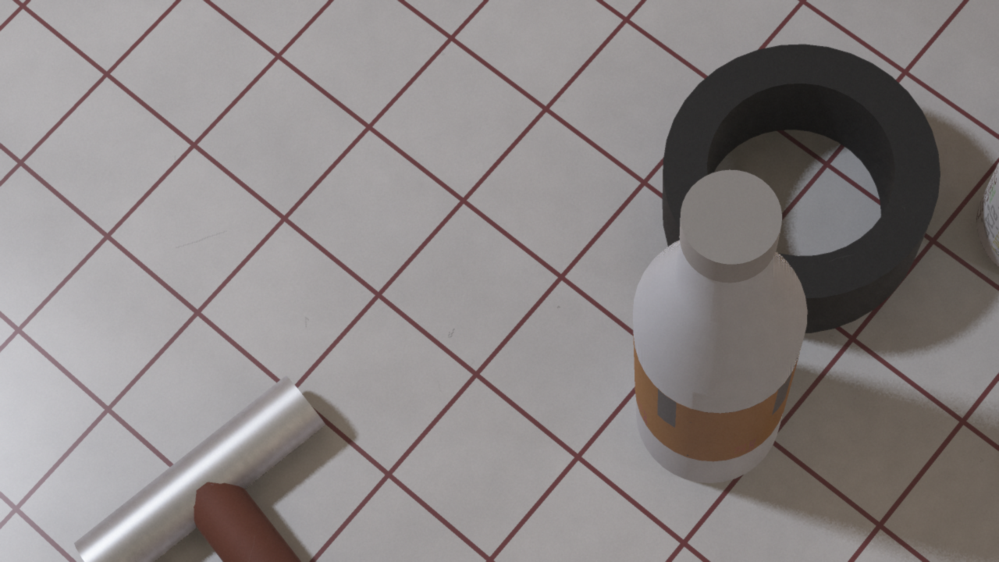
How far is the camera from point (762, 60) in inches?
29.40

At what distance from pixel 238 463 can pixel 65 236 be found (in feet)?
0.472

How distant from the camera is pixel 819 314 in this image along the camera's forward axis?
0.732 metres

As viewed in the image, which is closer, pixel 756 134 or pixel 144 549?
pixel 144 549

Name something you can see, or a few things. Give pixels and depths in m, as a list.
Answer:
- bottle [717, 332]: 0.582 m

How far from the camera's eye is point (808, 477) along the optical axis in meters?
0.737

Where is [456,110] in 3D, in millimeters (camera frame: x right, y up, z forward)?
(-19, 77, 803)

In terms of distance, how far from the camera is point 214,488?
730 millimetres

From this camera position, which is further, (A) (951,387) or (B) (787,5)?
(B) (787,5)

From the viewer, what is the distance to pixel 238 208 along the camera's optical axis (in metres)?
0.797

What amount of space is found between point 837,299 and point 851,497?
0.083 m

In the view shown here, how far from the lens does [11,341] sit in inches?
30.90

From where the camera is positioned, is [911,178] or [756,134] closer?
[911,178]

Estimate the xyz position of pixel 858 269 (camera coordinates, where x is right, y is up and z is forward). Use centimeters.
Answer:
(14.3, 0.5, 71.4)

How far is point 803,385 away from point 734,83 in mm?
130

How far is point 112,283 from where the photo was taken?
0.790 meters

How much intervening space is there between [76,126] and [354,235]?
14.1 cm

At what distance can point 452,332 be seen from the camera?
2.526ft
